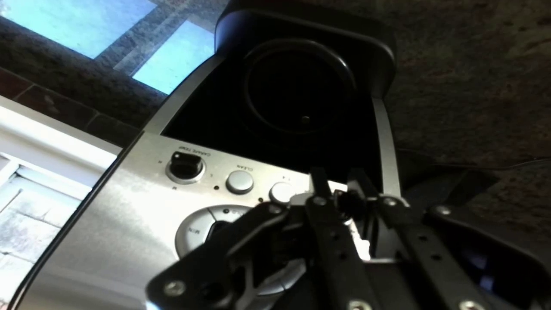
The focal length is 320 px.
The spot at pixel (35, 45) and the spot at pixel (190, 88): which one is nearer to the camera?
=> the spot at pixel (190, 88)
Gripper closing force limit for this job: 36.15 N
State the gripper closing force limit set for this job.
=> 36.15 N
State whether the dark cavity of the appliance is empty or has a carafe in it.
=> It looks empty
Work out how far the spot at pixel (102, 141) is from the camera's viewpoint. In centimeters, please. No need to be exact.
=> ~48 cm
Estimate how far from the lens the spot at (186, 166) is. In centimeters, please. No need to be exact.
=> ~17 cm
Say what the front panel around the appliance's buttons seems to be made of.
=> Brushed metal
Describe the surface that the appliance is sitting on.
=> It sits on a dark, mottled countertop that looks like stone.
